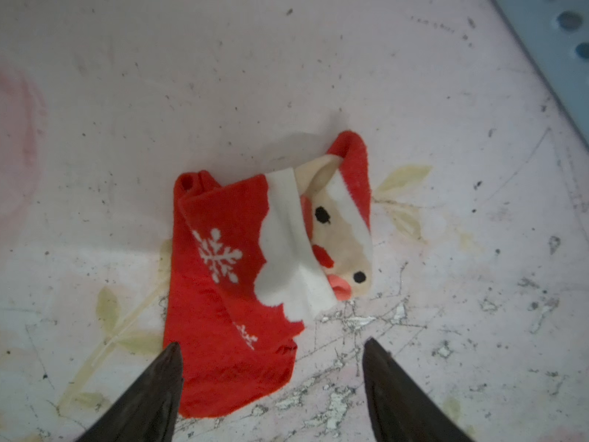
In this photo, of the point at (259, 234) and the point at (97, 331), the one closer to the camera is the point at (259, 234).
The real-world distance between the point at (399, 73) and the point at (388, 291) is approximately 109 mm.
Along the camera's viewing axis, the point at (399, 73) is 121 mm out.
The 3D distance between the point at (556, 176) and the point at (145, 410) comes to 217 mm.
Between the point at (317, 371) and the point at (97, 331), the distance is 130 mm.
Of the two, the point at (145, 410) and the point at (317, 371), the one nearest the camera is the point at (145, 410).
Relative to the camera, the point at (556, 176) sits at a depth of 151 mm.
